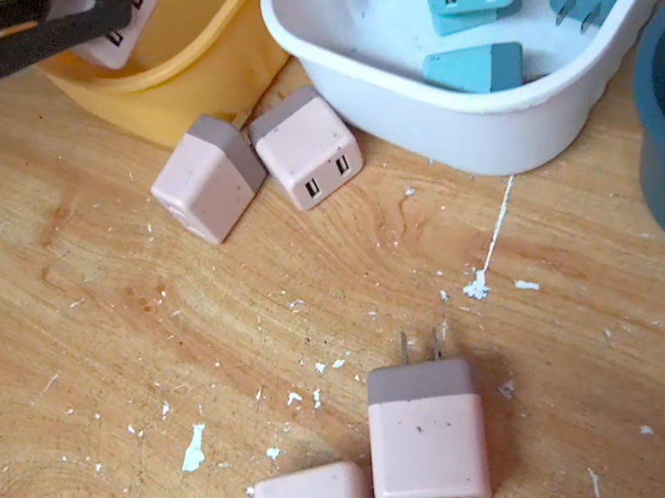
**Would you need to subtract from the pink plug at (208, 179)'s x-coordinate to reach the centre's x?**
no

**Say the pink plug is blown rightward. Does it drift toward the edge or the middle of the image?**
the middle

